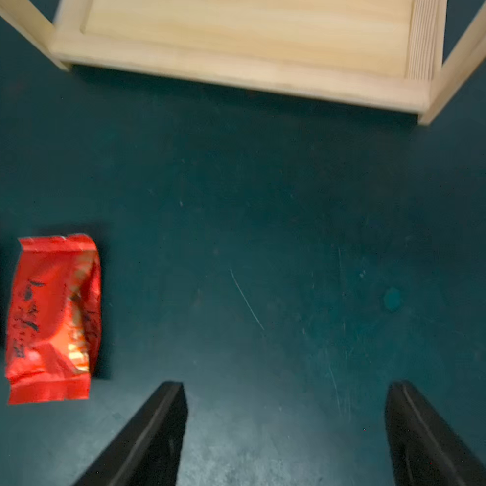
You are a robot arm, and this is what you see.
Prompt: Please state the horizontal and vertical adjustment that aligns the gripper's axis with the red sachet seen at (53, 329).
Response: The sideways and vertical offset from the gripper's axis to the red sachet seen at (53, 329) is 0.153 meters left and 0.075 meters down.

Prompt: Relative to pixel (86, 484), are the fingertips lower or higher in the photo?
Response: In the photo, the fingertips appear higher than pixel (86, 484).

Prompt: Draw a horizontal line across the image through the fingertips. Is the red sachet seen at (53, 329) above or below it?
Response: In the image, the red sachet seen at (53, 329) is above the fingertips.

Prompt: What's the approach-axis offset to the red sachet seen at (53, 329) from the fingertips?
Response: That'd be 0.104 meters.

